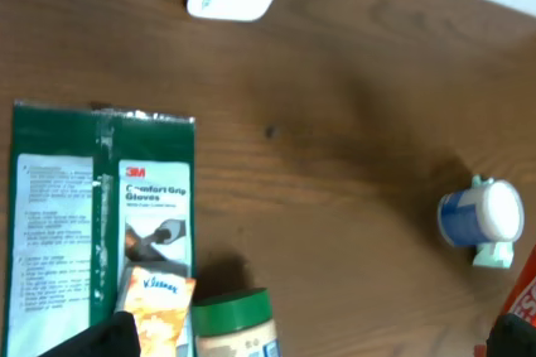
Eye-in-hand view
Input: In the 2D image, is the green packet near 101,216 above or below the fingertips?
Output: Above
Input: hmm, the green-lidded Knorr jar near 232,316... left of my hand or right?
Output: Left
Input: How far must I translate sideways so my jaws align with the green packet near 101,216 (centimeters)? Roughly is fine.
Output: Left by 17 cm
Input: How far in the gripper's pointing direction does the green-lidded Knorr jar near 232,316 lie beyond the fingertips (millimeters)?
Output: About 175 mm
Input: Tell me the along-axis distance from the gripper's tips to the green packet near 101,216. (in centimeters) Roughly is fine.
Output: About 21 cm
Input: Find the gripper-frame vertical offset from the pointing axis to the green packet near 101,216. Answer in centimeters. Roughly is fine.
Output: Down by 9 cm
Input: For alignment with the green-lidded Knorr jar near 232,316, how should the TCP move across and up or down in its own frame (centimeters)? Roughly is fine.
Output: Left by 6 cm, down by 16 cm
